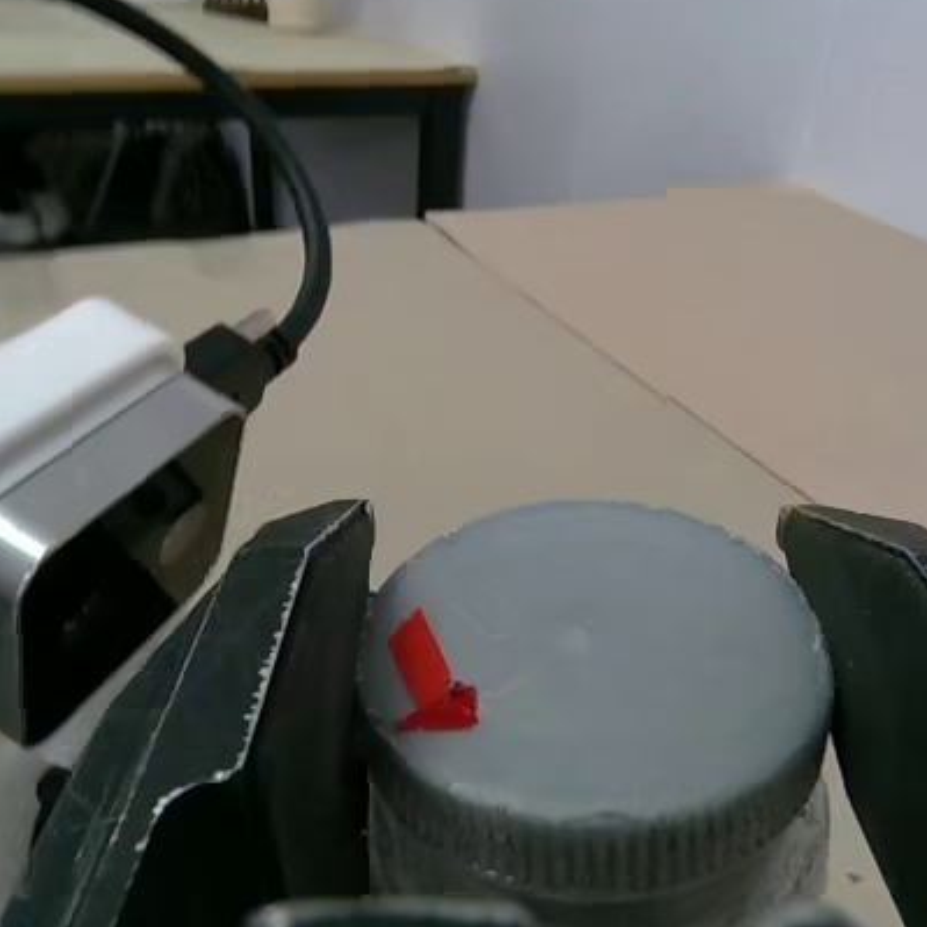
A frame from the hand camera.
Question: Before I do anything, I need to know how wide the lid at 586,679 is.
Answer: It's about 4.1 cm across.

